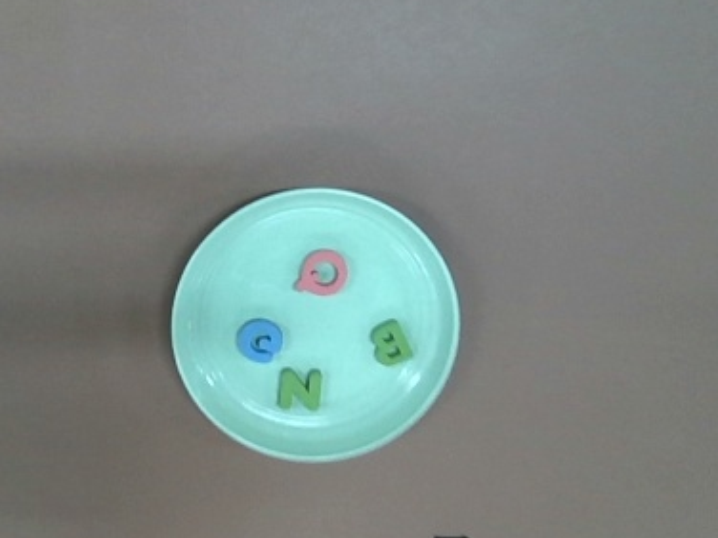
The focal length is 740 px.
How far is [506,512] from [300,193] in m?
0.299

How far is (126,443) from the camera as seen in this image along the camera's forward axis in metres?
0.537

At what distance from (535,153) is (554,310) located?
0.113 m

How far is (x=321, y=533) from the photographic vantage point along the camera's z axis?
572 millimetres

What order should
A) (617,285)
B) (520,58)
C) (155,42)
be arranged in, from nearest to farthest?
(155,42) < (520,58) < (617,285)

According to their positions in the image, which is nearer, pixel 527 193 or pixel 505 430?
pixel 527 193

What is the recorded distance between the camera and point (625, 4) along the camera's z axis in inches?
19.85

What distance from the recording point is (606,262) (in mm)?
545

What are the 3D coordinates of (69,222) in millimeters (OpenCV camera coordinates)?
(-201, -33, 494)

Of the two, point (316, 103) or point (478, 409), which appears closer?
point (316, 103)

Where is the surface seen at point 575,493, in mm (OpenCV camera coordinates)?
(164, 172, 587)

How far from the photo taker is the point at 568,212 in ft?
1.751

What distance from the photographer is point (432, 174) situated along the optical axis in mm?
517

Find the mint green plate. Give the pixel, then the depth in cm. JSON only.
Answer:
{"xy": [401, 252], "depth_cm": 52.3}

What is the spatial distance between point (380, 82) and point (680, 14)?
0.198 metres

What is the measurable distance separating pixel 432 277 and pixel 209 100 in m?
0.195

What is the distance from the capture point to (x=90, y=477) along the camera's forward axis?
21.24 inches

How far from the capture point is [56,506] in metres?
0.541
